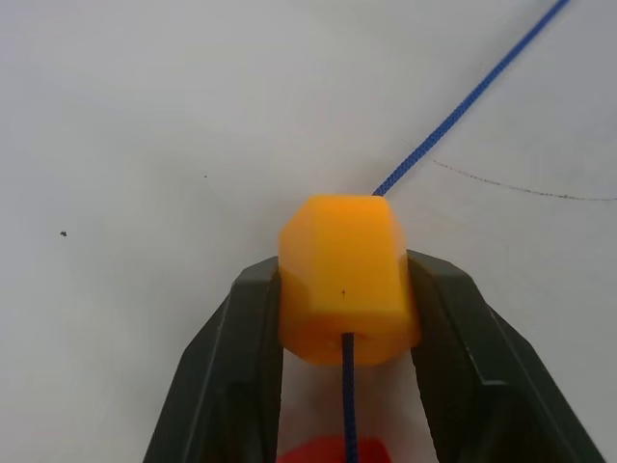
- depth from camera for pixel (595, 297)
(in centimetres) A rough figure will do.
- 10cm
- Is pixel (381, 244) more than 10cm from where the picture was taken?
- no
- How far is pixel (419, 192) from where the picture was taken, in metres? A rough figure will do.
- 0.11m
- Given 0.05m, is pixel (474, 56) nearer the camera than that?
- no
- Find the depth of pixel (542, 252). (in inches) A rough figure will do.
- 4in
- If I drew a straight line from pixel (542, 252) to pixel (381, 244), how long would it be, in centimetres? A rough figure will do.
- 5cm
